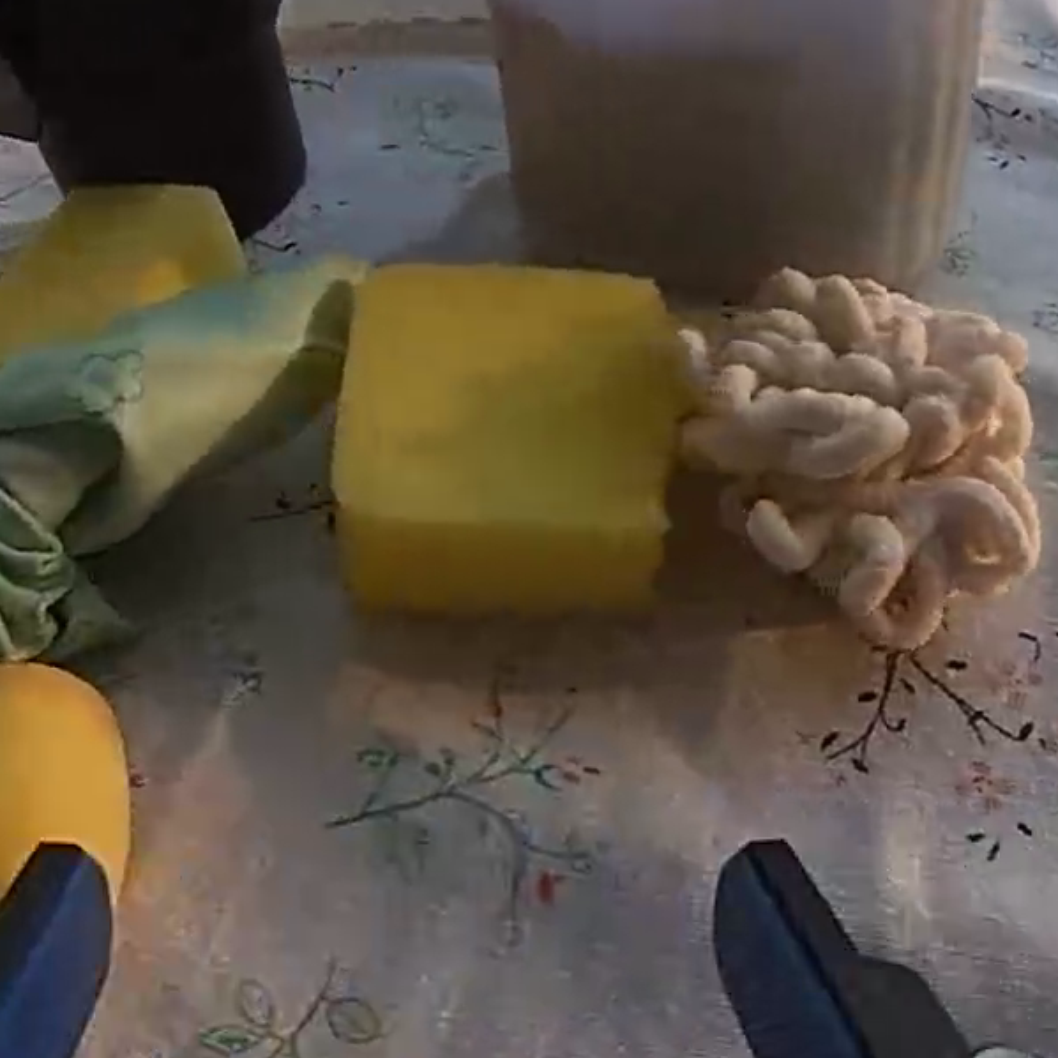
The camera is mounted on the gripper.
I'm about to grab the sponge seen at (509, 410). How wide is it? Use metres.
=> 0.058 m
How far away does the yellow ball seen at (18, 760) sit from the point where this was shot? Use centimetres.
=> 15.3 cm
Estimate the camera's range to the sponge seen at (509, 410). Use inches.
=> 7.4 in
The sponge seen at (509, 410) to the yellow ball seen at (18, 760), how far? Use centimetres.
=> 10.0 cm
